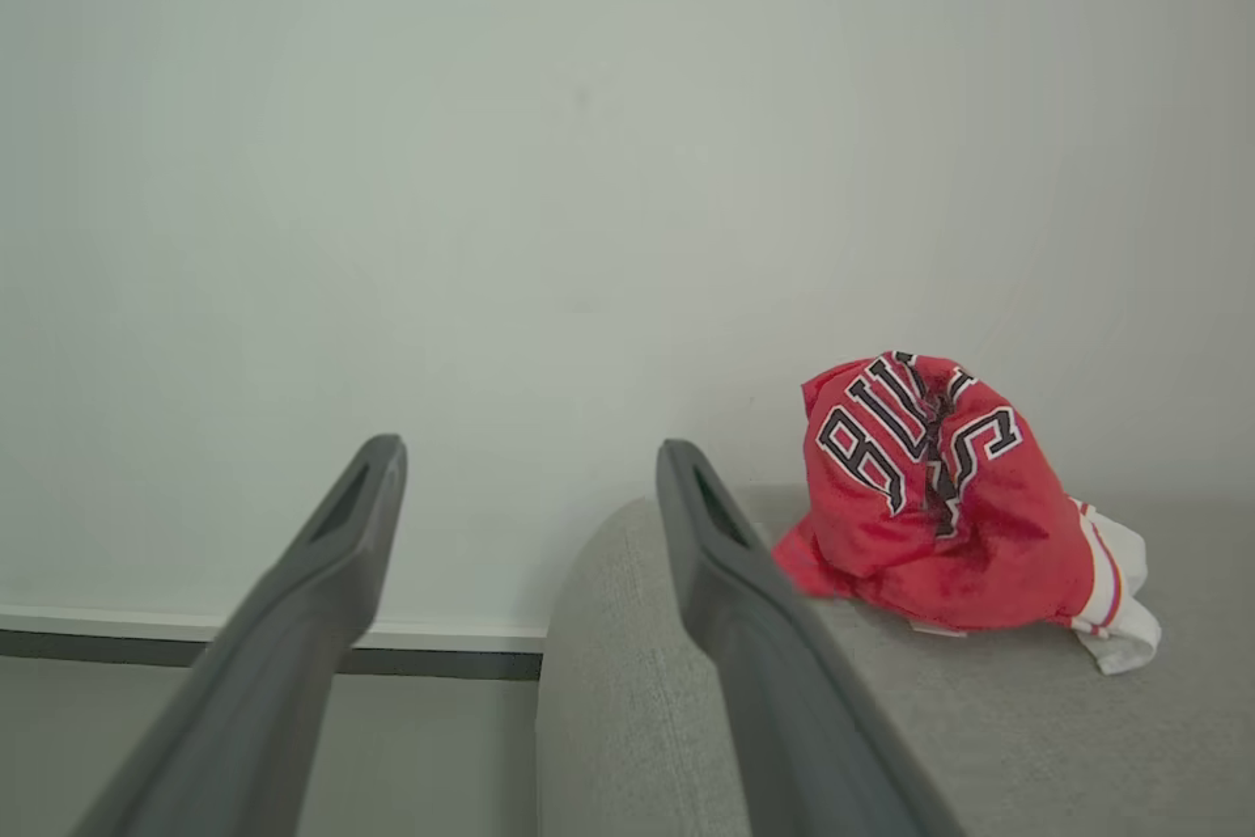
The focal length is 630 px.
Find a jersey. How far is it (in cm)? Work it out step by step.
Location: (932, 497)
Endpoints: (953, 636), (1008, 401)
Size in pixels = sqrt((1008 - 953)^2 + (636 - 401)^2) = 241 px
Real size: about 12.1 cm
Depth = focal length * real size / size in pixels = 630 * 12.1 / 241 = 31.6 cm
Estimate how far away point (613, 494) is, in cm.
63.4
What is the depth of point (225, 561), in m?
0.66
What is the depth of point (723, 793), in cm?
26.2
